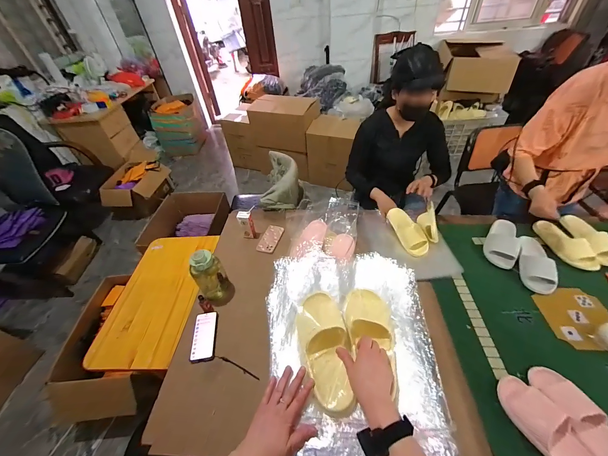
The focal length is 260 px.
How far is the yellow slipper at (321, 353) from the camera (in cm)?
56.5
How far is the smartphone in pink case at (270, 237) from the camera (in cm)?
121.1
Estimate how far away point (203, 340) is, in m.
0.892
